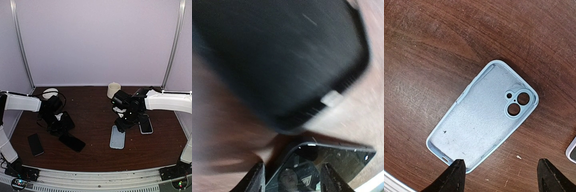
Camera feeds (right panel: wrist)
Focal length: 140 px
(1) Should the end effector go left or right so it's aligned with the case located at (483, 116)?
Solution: For the case located at (483, 116), it's left.
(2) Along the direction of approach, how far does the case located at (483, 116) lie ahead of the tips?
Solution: Approximately 3.1 inches.
